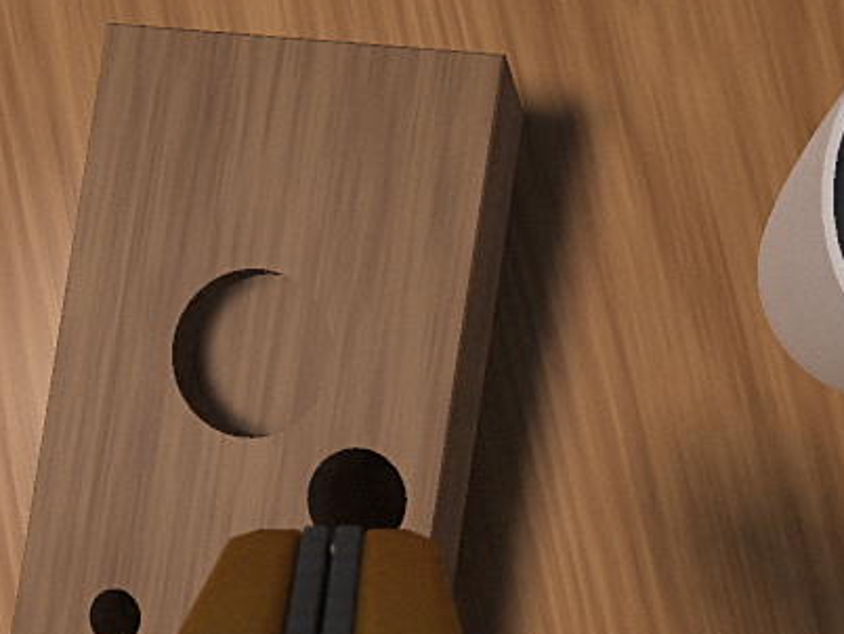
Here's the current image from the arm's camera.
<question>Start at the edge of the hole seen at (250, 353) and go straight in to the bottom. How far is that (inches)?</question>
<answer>approximately 0.3 inches</answer>
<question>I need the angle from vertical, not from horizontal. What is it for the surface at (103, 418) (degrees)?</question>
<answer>approximately 90°</answer>
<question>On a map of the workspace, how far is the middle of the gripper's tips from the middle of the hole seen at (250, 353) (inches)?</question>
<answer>approximately 1.7 inches</answer>
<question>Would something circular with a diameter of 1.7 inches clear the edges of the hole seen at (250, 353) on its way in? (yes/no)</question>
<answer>no</answer>
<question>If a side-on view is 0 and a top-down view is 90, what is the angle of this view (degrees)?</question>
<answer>approximately 77°</answer>
